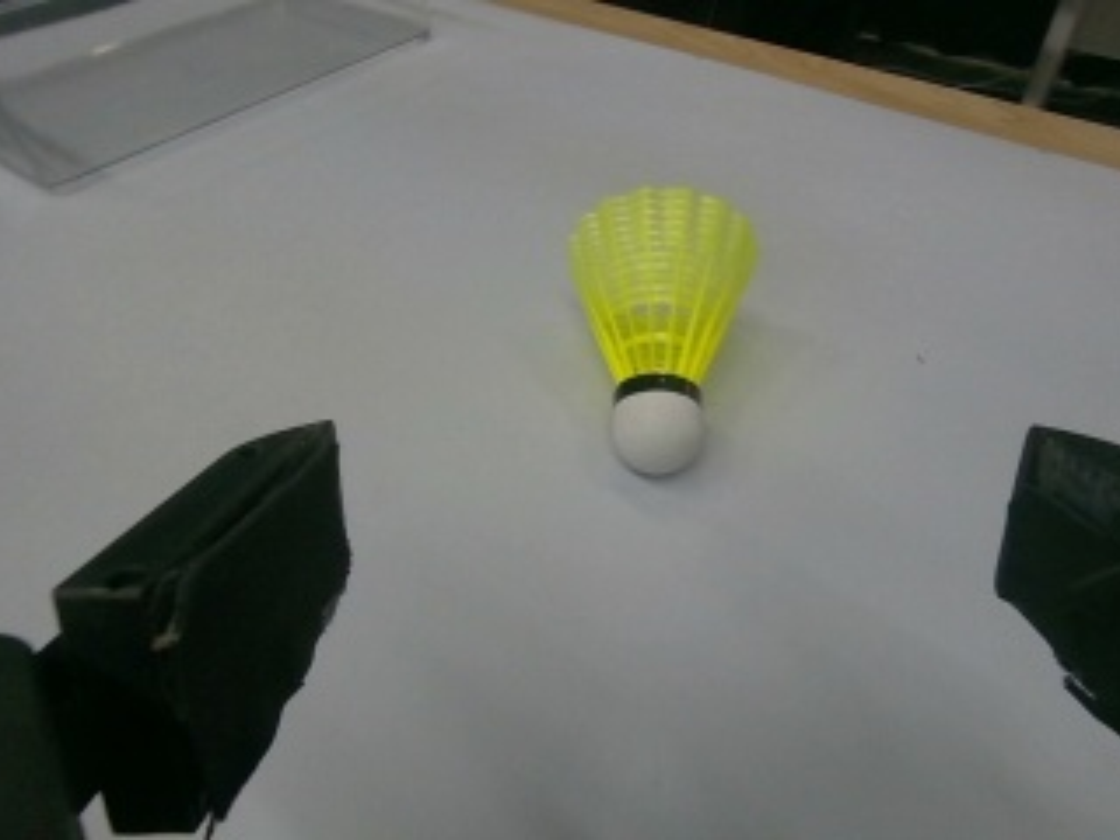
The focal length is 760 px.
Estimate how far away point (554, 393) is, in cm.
25.7
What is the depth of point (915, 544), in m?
0.212
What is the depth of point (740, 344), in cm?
27.2
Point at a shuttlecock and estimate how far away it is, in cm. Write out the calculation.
Pixel: (663, 250)
Opposite edges: (647, 191), (703, 419)
Span in pixels = √((703 - 647)² + (419 - 191)²) = 235 px
True span ≈ 7.3 cm
Depth = focal length · true span / span in pixels = 760 · 7.3 / 235 = 23.6 cm
